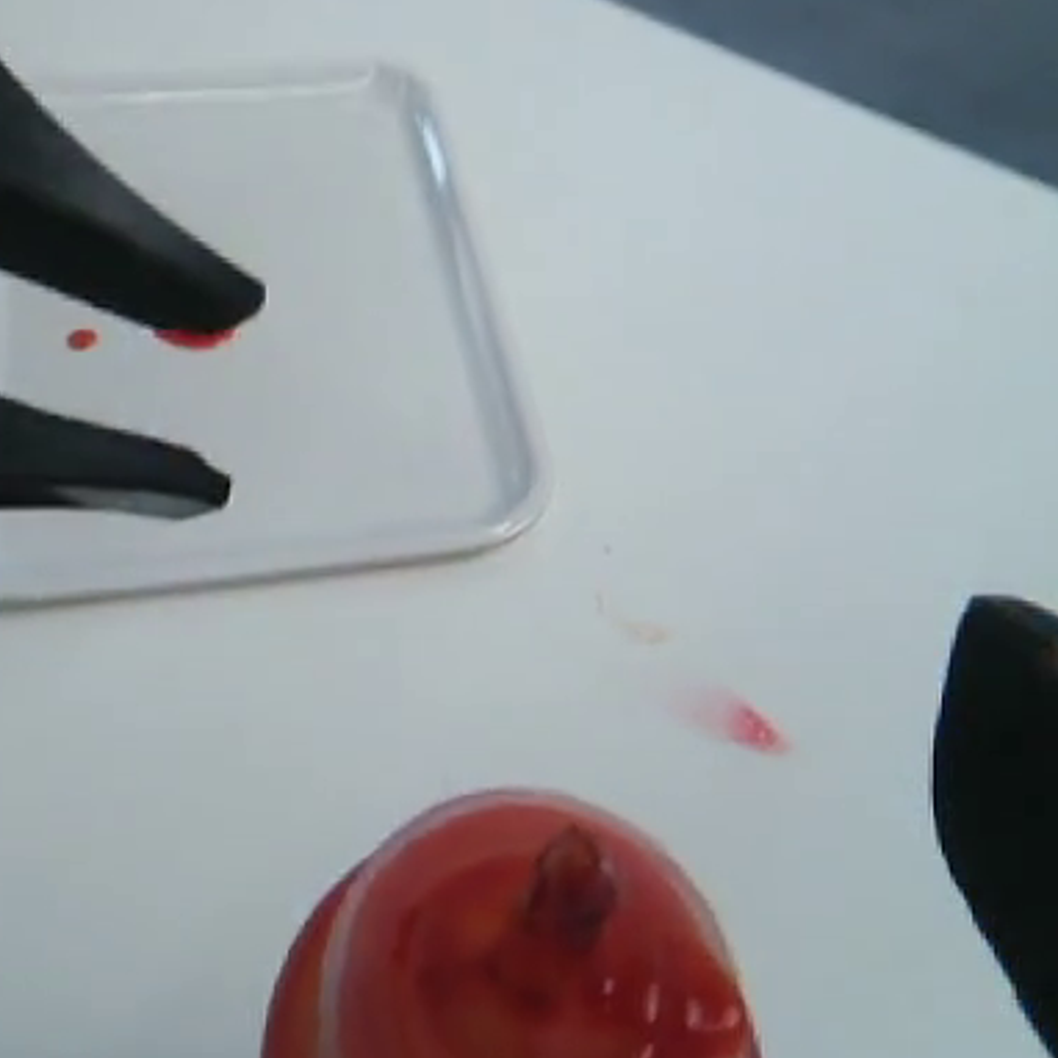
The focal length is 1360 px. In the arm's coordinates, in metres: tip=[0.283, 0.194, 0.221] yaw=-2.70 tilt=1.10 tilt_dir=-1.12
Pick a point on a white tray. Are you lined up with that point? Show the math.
White tray: pixel (499, 444)
Where the gripper would land, going straight down: (355, 1054)
Gap right in the picture ≈ 0.053 m
Gap up in the picture ≈ 0.257 m
Picture right, in the arm's axes = (cos(yaw), sin(yaw)) = (cos(-2.70), sin(-2.70)) = (-0.904, -0.427)
Picture up, in the arm's axes = (-sin(yaw), cos(yaw)) = (0.427, -0.904)
Move = gap right × picture right + gap up × picture up = 0.053 × (-0.904, -0.427) + 0.257 × (0.427, -0.904) = (0.062, -0.255) m
Target = tip + move = (0.283, 0.194) + (0.062, -0.255) = (0.345, -0.061) m
Length of the move = √(0.062² + (-0.255)²) = 0.262 m
Lined up (within 0.02 m)? 0.262 ≥ 0.02, so no
